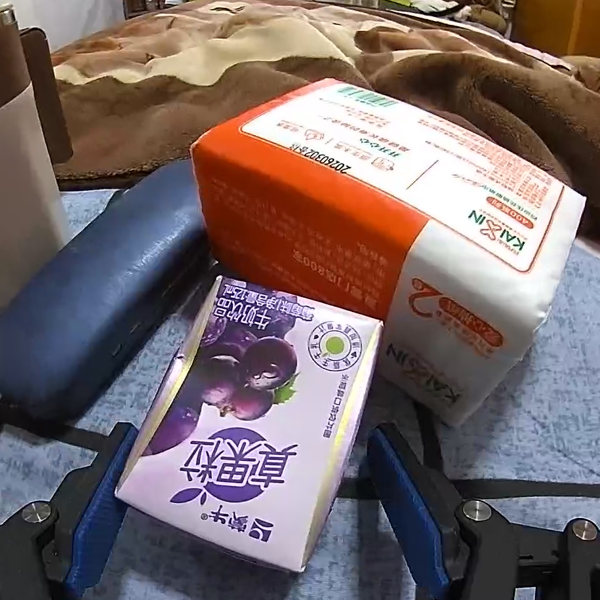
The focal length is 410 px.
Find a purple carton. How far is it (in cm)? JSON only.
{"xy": [240, 452], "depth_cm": 9.1}
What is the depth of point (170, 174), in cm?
19.3
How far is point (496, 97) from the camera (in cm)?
34.8
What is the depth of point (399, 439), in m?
0.103
